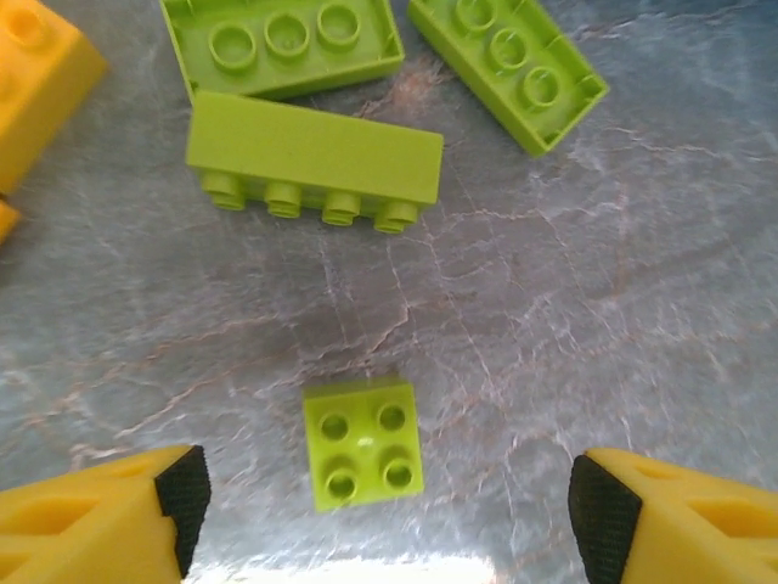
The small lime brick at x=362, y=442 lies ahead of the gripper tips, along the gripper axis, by 1.3 in.
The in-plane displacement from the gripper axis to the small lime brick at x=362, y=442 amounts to 0.3 in to the left and 0.9 in down.
